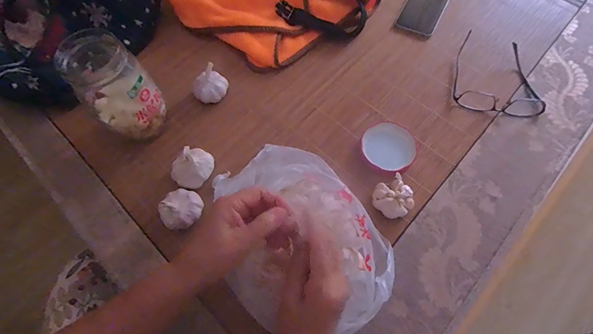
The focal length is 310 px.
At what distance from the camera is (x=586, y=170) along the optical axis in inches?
40.77

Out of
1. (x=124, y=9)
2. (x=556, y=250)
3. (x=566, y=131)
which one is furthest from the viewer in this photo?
(x=556, y=250)

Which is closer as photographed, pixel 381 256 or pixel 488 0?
pixel 381 256

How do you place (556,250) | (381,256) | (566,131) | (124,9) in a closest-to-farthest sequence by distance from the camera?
(381,256)
(566,131)
(124,9)
(556,250)

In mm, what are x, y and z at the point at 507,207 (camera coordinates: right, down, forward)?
(295, 57, 440)

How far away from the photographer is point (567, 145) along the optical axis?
480 millimetres

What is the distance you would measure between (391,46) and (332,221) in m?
0.36

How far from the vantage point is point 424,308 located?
39.1 cm

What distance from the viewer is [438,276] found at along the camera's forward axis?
0.41m

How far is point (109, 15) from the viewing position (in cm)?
59.5

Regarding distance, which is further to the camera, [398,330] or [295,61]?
[295,61]

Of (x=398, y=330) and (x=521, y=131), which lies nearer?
(x=398, y=330)

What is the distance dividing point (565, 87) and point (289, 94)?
1.511ft

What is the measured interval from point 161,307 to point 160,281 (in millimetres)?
25

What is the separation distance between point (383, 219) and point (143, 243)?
0.34 metres

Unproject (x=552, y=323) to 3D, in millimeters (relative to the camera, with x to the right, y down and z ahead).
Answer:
(660, 403, 810)

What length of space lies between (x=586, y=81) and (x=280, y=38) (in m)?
0.53

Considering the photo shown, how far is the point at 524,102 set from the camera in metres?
0.50

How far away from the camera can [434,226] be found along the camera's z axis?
0.43 meters

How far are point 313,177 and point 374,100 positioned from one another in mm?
229

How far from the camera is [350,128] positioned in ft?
1.66

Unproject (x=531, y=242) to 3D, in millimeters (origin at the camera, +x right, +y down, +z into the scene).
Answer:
(670, 216, 895)

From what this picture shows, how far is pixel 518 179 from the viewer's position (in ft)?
1.50
